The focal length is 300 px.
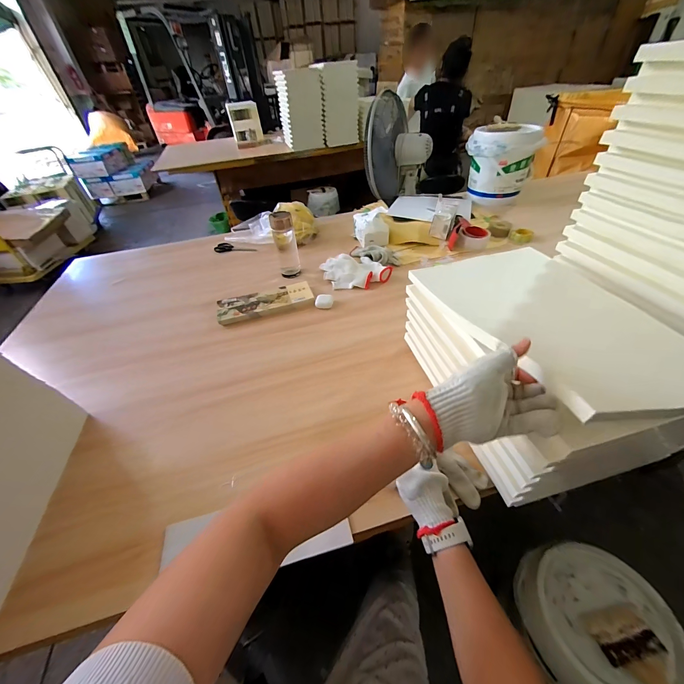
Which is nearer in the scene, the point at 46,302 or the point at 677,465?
the point at 46,302

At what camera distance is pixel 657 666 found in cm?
50.9

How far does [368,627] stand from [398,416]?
558 millimetres

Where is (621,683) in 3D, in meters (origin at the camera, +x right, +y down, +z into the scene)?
(0.475, 0.581, 0.505)

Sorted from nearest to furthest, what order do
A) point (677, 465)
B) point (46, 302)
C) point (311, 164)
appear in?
point (46, 302), point (677, 465), point (311, 164)

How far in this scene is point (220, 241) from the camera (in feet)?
3.69

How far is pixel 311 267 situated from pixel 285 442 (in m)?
0.59

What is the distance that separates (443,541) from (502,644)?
9.7cm

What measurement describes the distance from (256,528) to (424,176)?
2.40 m

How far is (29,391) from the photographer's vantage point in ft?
1.68

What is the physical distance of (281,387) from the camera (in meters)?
0.63

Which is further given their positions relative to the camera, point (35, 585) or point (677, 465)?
point (677, 465)

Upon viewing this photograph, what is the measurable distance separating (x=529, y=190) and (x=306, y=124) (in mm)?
1633

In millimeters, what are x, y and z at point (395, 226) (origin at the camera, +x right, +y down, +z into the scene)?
(194, -420, 1081)

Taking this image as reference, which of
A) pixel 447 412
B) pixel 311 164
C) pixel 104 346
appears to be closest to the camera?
pixel 447 412

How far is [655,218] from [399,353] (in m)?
0.48

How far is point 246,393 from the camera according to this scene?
0.62 m

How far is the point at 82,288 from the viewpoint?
1.03m

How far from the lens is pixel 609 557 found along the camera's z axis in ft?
2.13

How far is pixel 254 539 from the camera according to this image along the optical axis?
0.25m

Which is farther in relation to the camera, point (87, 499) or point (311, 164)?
point (311, 164)

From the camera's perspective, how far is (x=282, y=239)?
0.83m

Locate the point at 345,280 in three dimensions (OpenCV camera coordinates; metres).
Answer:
(0.010, -0.179, 0.873)
